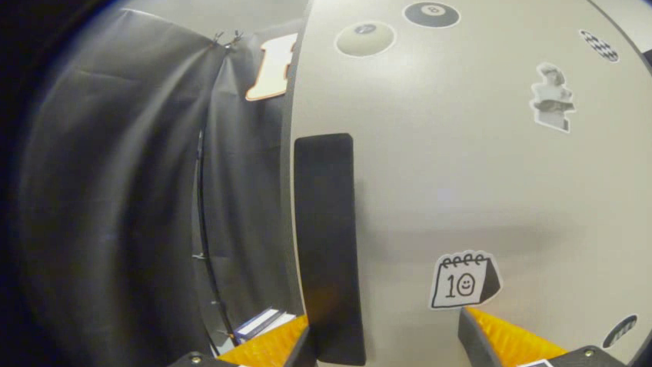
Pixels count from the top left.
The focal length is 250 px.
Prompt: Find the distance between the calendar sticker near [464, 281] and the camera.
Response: 111 mm.

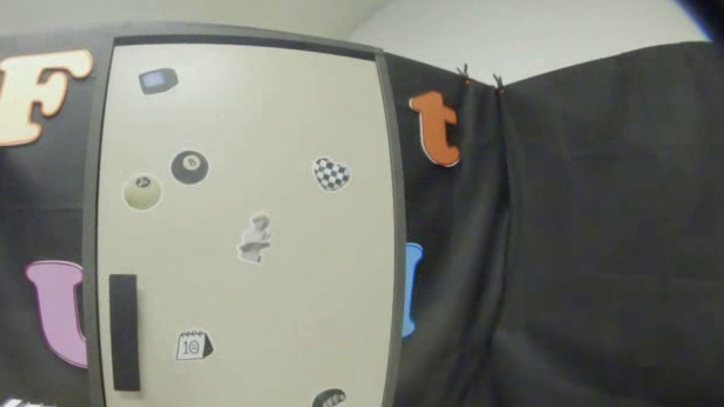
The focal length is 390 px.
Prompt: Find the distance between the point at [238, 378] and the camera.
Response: 361 mm.

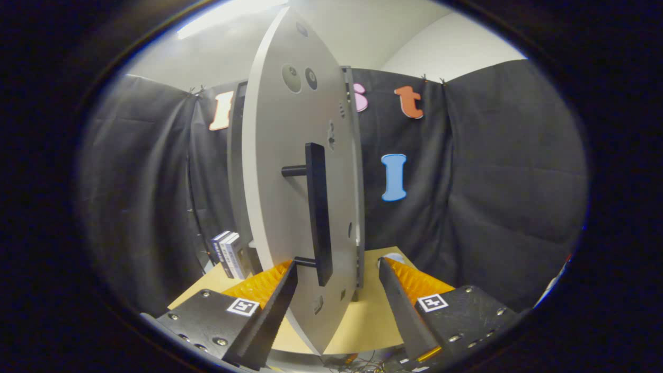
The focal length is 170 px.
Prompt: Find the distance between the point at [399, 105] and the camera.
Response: 910 mm.

